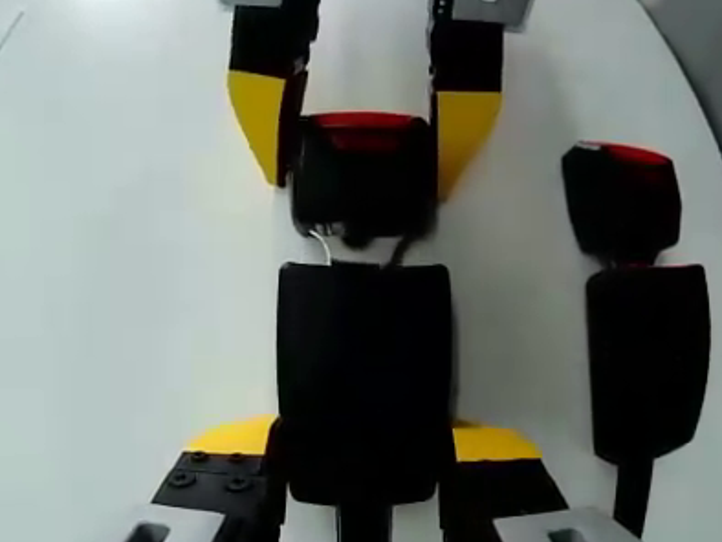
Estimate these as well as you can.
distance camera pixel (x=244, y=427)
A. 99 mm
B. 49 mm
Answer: A
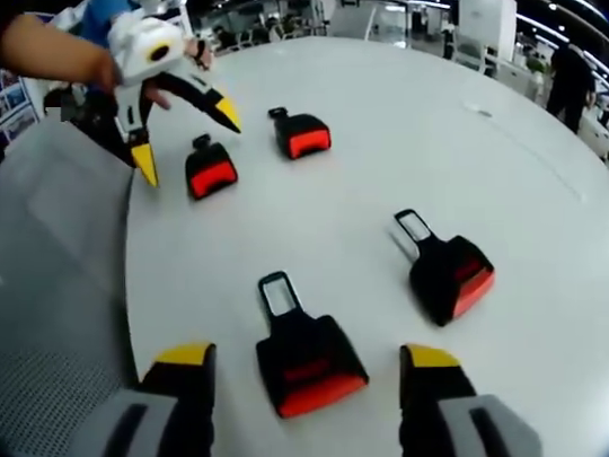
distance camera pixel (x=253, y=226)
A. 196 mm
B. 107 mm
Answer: A
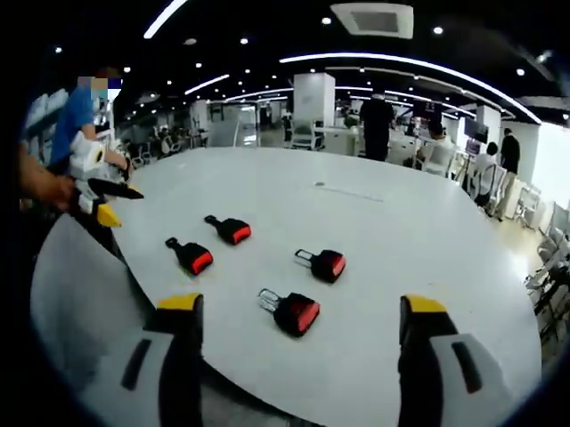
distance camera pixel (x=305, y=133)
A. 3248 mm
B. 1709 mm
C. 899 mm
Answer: A
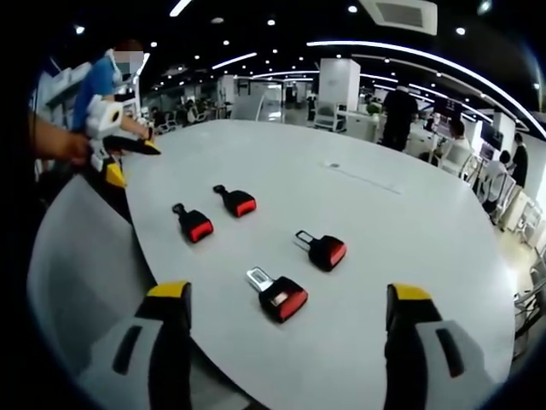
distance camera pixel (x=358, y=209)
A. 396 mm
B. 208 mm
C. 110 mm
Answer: A
